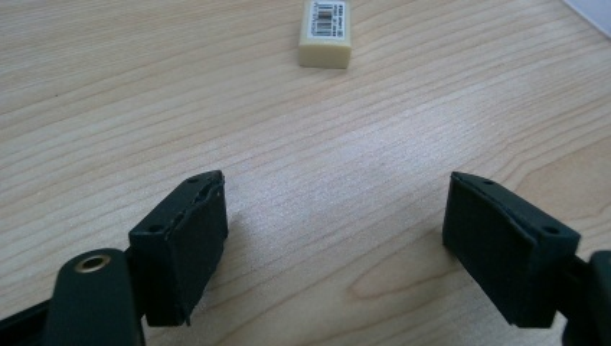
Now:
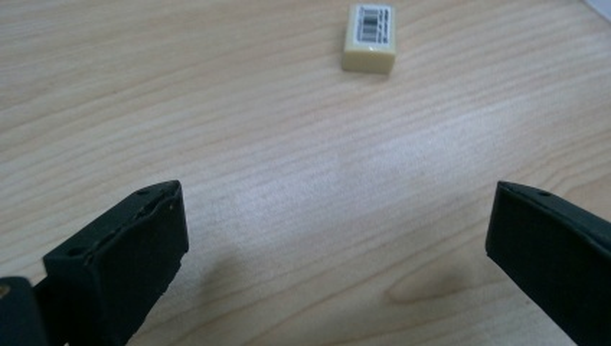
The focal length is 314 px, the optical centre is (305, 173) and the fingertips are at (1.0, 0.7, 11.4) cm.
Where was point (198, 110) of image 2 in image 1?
[149, 111]
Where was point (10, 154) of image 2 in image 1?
out of view
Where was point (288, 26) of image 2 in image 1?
[244, 25]
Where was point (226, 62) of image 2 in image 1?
[179, 62]
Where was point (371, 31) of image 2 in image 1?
[326, 25]
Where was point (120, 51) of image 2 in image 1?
[63, 53]
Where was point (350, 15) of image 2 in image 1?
[305, 10]
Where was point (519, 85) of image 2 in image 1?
[474, 75]
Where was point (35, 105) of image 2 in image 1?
out of view
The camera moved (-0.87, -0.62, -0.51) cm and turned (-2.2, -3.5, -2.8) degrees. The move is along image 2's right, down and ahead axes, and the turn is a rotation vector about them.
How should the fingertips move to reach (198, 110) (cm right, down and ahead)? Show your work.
In image 1: (149, 111)
Lens distortion: small
Corrected for the turn = (149, 111) rotated by (2.2, 3.5, 2.8) degrees = (174, 93)
Shift in x = 174 − 198 = -24 px
Pixels from centre = 174 − 305 = -131 px
Depth = (focal length × move right − pixels from centre × move ahead) ÷ shift = (314 × (-0.87) − (-131) × (-0.51)) ÷ (-24) = (-273.18 − 66.81) ÷ (-24) = -339.99 ÷ (-24) = 14.2 cm
Right of the camera = (x − centre x) × depth ÷ focal length = (198 − 305) × 14.2 ÷ 314 = -4.8 cm
Down from the camera = (y − centre y) × depth ÷ focal length = (110 − 173) × 14.2 ÷ 314 = -2.8 cm
Offset = (right, down, depth) − fingertips = (-4.8, -2.8, 14.2) − (1.0, 0.7, 11.4) = (-5.8, -3.5, 2.8) cm
Between the fingers? no
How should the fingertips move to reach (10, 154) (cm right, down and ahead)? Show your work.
In image 1: out of view, so can't triangulate
Depth by eye ≈ 12.9 cm
Right of the camera = (x − centre x) × depth ÷ focal length = (10 − 305) × 12.9 ÷ 314 = -12.1 cm
Down from the camera = (y − centre y) × depth ÷ focal length = (154 − 173) × 12.9 ÷ 314 = -0.8 cm
Offset = (right, down, depth) − fingertips = (-12.1, -0.8, 12.9) − (1.0, 0.7, 11.4) = (-13.1, -1.5, 1.5) cm
Between the fingers? no
